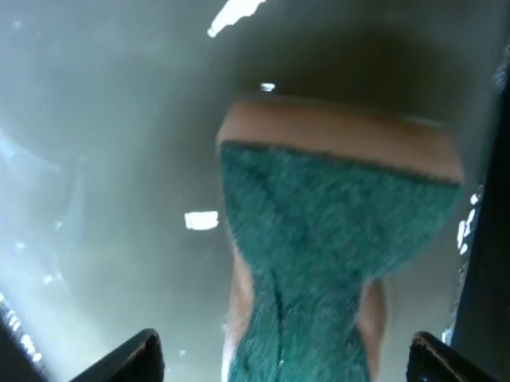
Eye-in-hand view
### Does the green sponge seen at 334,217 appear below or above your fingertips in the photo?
above

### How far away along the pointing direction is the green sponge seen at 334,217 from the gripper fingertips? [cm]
0.6 cm

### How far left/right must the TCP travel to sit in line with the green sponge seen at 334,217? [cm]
right by 1.1 cm

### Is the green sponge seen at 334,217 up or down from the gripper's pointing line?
up

